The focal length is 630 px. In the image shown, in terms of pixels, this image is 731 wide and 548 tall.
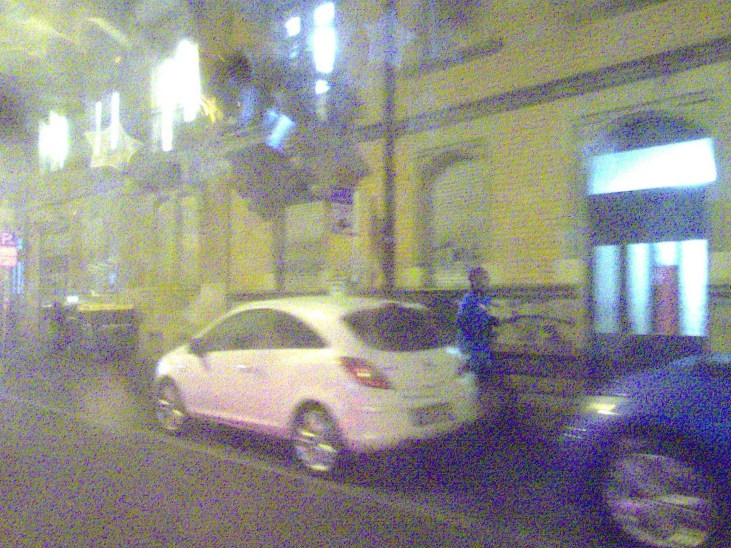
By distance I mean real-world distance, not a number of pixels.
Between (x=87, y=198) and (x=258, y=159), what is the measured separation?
8836 millimetres

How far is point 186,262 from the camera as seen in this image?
14542mm

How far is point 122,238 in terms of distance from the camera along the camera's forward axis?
1669 centimetres

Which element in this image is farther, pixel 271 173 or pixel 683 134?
pixel 271 173

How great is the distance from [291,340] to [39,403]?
5800 mm

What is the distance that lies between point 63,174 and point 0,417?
42.3ft

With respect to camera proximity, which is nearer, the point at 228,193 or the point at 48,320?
the point at 228,193

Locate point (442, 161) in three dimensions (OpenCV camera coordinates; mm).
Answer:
(1203, -1682, 9669)

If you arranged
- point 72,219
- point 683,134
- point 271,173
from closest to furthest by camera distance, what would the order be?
1. point 683,134
2. point 271,173
3. point 72,219

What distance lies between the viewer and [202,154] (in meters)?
13.6

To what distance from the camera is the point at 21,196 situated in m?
22.1

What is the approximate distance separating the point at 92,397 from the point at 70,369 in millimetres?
4691

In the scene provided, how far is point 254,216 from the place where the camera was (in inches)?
494

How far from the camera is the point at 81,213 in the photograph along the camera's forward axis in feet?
61.2

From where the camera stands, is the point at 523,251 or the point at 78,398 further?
the point at 78,398

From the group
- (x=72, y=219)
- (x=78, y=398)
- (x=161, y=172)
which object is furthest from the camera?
(x=72, y=219)

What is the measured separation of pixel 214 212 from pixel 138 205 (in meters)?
3.22

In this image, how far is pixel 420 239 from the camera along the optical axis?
971cm

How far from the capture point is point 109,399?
9.63 meters

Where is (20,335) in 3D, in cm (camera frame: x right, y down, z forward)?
(-1135, 197, 2130)

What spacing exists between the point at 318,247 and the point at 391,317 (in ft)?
21.0

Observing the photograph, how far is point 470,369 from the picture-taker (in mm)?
5735

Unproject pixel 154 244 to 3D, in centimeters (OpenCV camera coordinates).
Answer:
(-506, -68, 1546)
